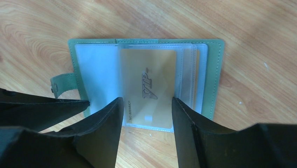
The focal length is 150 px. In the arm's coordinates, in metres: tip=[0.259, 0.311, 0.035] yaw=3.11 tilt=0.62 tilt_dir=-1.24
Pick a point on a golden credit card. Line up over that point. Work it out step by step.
Golden credit card: pixel (150, 84)
Where the gripper would land: (145, 95)
Offset right in the picture ≈ 0.007 m
Offset up in the picture ≈ 0.013 m
Picture right, in the arm's axes = (cos(yaw), sin(yaw)) = (cos(3.11), sin(3.11)) = (-1.000, 0.032)
Picture up, in the arm's axes = (-sin(yaw), cos(yaw)) = (-0.032, -1.000)
Move = offset right × picture right + offset up × picture up = 0.007 × (-1.000, 0.032) + 0.013 × (-0.032, -1.000) = (-0.007, -0.013) m
Goal = tip + move = (0.259, 0.311) + (-0.007, -0.013) = (0.252, 0.298) m
Length of the move = √((-0.007)² + (-0.013)²) = 0.015 m
Lined up to begin with (within 0.02 m)? 0.015 < 0.02, so yes
